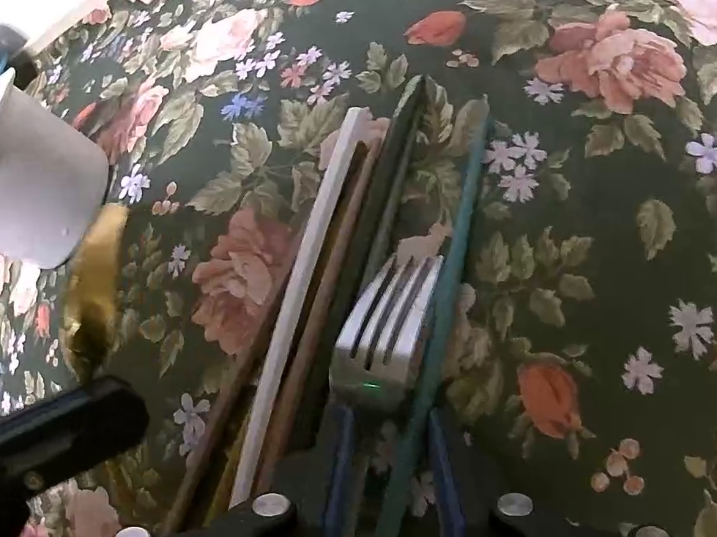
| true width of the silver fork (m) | 0.022 |
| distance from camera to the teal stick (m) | 0.134 |
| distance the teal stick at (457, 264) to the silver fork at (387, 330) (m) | 0.030 |
